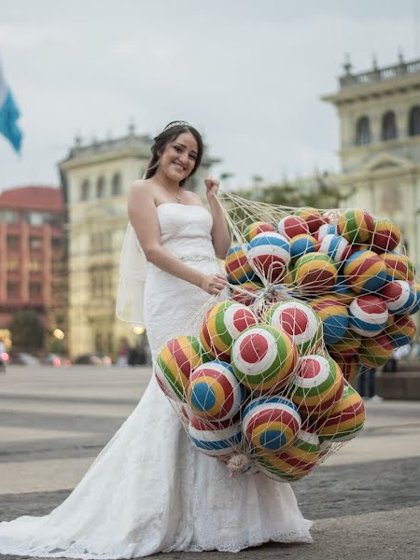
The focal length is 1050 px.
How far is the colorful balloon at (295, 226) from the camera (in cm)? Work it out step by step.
Endpoints: (277, 227), (308, 227)
True size ≈ 16.0 cm
Size in pixels = 308 - 277 = 31 px
Distance from the camera = focal length · true size / size in pixels = 1050 · 16.0 / 31 = 541.9 cm
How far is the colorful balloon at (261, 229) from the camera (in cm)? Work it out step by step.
Endpoints: (245, 240), (276, 228)
True size ≈ 17.0 cm
Size in pixels = √((276 - 245)² + (240 - 228)²) = 33 px
Distance from the camera = focal length · true size / size in pixels = 1050 · 17.0 / 33 = 540.9 cm
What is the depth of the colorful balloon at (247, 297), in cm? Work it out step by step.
Endpoints: (232, 290), (259, 290)
True size ≈ 13.6 cm
Size in pixels = 259 - 232 = 27 px
Distance from the camera = focal length · true size / size in pixels = 1050 · 13.6 / 27 = 528.9 cm
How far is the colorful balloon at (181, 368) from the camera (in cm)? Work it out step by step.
Endpoints: (195, 337), (165, 394)
True size ≈ 29.9 cm
Size in pixels = √((195 - 165)² + (394 - 337)²) = 64 px
Distance from the camera = focal length · true size / size in pixels = 1050 · 29.9 / 64 = 490.5 cm
